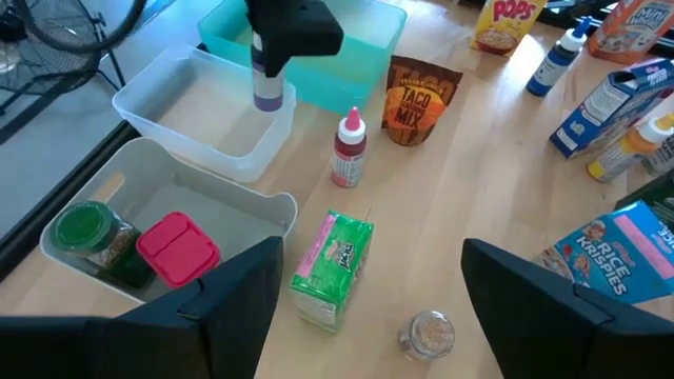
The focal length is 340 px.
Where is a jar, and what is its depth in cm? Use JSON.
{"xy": [95, 236], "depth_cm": 26.2}
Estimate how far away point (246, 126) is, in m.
0.465
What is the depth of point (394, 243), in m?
0.394
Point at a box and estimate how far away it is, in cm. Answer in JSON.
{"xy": [623, 98], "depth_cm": 37.4}
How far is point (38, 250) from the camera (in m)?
0.364
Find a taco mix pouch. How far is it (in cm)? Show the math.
Pixel: (422, 83)
Edge pixels: (387, 96), (443, 111)
Apparent size = sqrt((443 - 387)^2 + (111 - 96)^2) = 58 px
Actual size: about 6.9 cm
Depth = focal length * actual size / apparent size = 340 * 6.9 / 58 = 40.4 cm
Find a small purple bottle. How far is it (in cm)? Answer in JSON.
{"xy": [268, 85], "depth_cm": 37.3}
